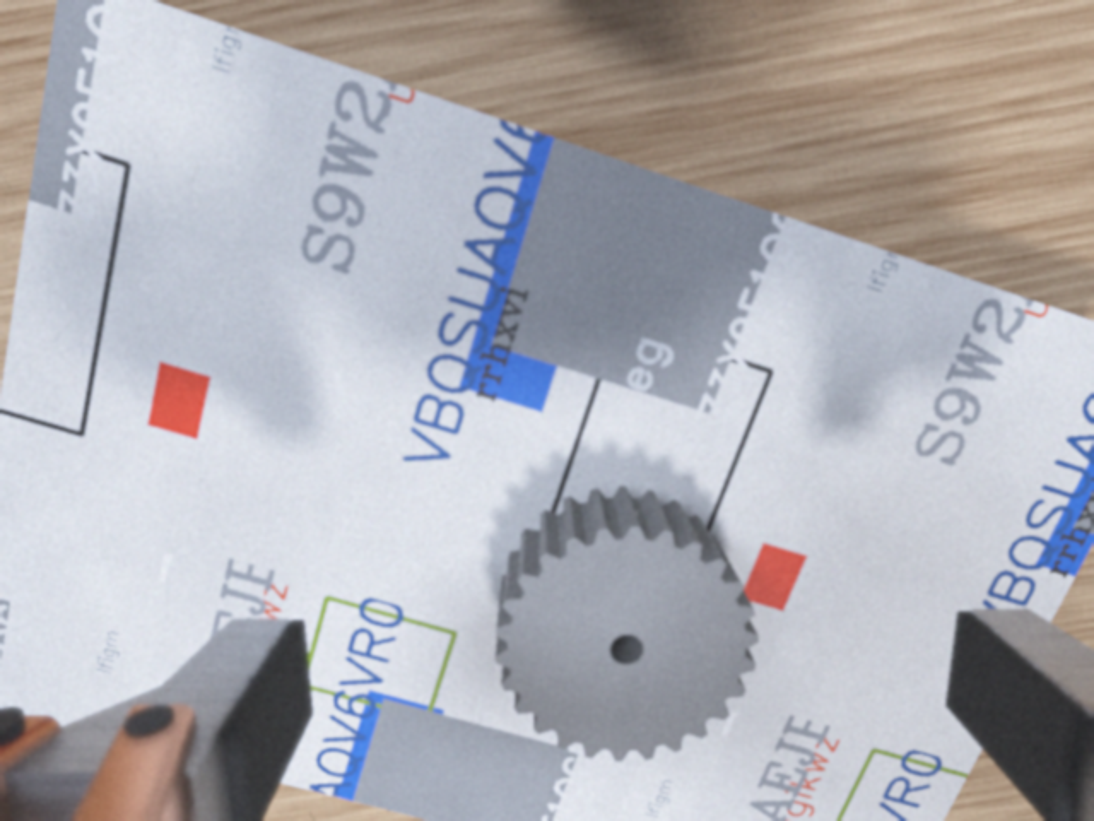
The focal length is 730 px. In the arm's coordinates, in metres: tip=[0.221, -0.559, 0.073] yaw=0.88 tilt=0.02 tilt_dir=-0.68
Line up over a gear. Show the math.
Gear: at (611, 601)
Spot straight below the gripper: (610, 564)
Offset right in the image ≈ 0.001 m
Offset up in the image ≈ -0.007 m
Image right, in the arm's axes = (cos(yaw), sin(yaw)) = (cos(0.88), sin(0.88)) = (0.637, 0.771)
Image up, in the arm's axes = (-sin(yaw), cos(yaw)) = (-0.771, 0.637)
Move = offset right × image right + offset up × image up = 0.001 × (0.637, 0.771) + (-0.007) × (-0.771, 0.637) = (0.006, -0.004) m
Goal = tip + move = (0.221, -0.559) + (0.006, -0.004) = (0.227, -0.563) m
Length of the move = √(0.006² + (-0.004)²) = 0.007 m
Lined up before moving (within 0.02 m)? 0.007 < 0.02, so yes
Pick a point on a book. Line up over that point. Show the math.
Book: at (472, 368)
Spot straight below the gripper: (610, 564)
Offset right in the image ≈ -0.025 m
Offset up in the image ≈ 0.031 m
Image right, in the arm's axes = (cos(yaw), sin(yaw)) = (cos(0.88), sin(0.88)) = (0.637, 0.771)
Image up, in the arm's axes = (-sin(yaw), cos(yaw)) = (-0.771, 0.637)
Move = offset right × image right + offset up × image up = -0.025 × (0.637, 0.771) + 0.031 × (-0.771, 0.637) = (-0.040, 0.000) m
Goal = tip + move = (0.221, -0.559) + (-0.040, 0.000) = (0.181, -0.559) m
Length of the move = √((-0.040)² + 0.000²) = 0.040 m
Lined up before moving (within 0.02 m)? 0.040 ≥ 0.02, so no
